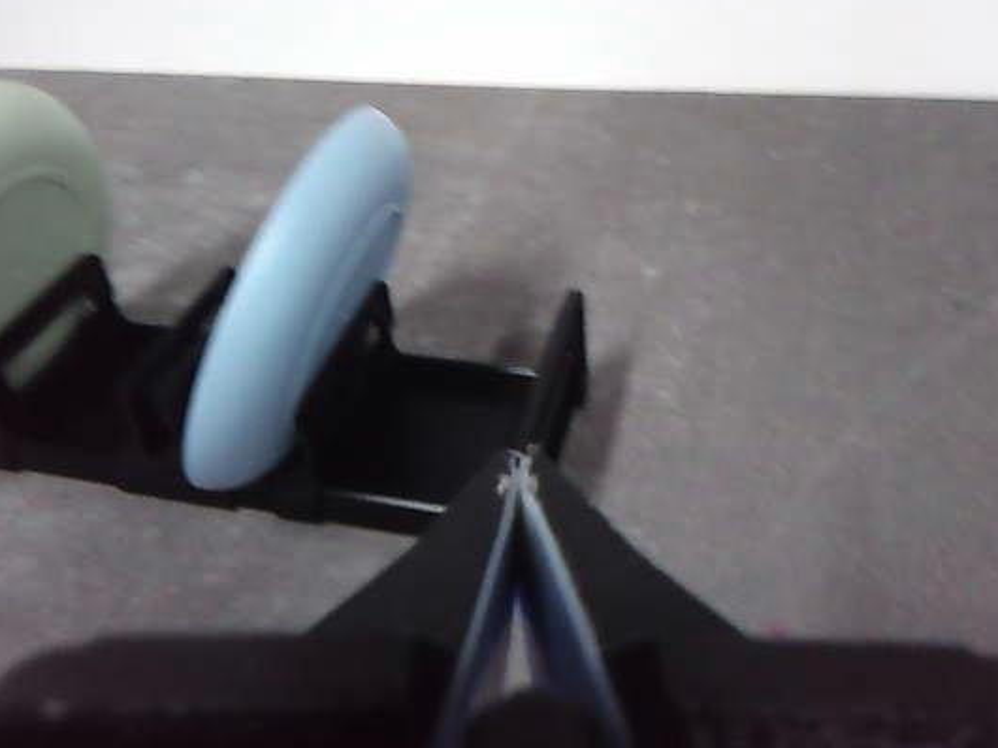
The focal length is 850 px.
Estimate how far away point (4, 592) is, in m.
0.418
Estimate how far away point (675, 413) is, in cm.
47.3
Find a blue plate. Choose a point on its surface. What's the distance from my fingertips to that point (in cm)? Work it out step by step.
Where the fingertips would meet: at (518, 472), depth ≈ 13.4 cm
Blue plate: at (326, 240), depth ≈ 33.6 cm
Ahead = object depth - fingertip depth = 33.6 - 13.4 = 20.2 cm
Right of the fingertips ≈ -7.6 cm
Down from the fingertips ≈ -5.3 cm
Straight-line distance = sqrt(ahead^2 + right^2 + down^2) = sqrt(20.2^2 + (-7.6)^2 + (-5.3)^2) = 22.2 cm
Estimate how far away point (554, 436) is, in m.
0.435
